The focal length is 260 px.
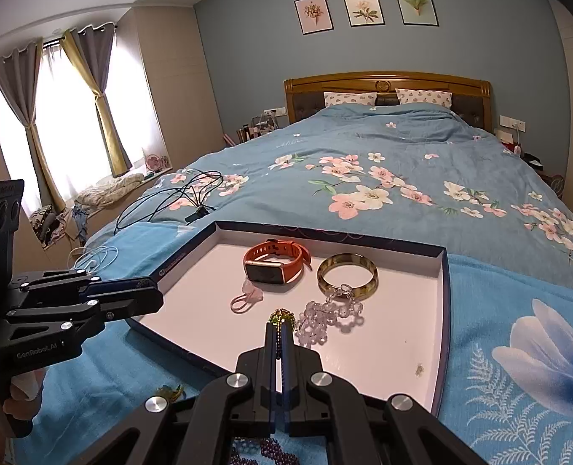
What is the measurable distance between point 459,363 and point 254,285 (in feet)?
0.706

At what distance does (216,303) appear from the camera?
0.835ft

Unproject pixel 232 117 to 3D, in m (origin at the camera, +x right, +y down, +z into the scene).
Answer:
(-0.587, -1.326, 2.695)

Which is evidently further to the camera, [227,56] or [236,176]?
[227,56]

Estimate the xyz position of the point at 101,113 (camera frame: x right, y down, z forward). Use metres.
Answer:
(-1.718, -1.215, 1.819)

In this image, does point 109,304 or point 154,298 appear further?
point 154,298

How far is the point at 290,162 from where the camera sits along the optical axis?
83.3 centimetres

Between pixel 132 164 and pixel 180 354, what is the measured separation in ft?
8.914

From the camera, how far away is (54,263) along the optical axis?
4.529 ft

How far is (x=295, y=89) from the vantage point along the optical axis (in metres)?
2.139

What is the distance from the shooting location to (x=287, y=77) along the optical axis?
2.167 m

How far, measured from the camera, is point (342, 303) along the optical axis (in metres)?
0.227

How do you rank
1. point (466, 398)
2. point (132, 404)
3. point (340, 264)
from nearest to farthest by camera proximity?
point (466, 398), point (132, 404), point (340, 264)

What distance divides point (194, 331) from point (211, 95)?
2.991 m

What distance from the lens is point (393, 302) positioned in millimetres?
219

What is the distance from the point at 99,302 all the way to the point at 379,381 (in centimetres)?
19.6

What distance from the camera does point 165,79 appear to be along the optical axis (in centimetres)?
204.3

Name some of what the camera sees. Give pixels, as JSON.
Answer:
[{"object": "horn-coloured bangle", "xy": [348, 276]}, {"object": "clear crystal bracelet", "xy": [327, 316]}, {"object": "pink ring", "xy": [245, 297]}, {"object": "orange smartwatch", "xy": [274, 264]}]
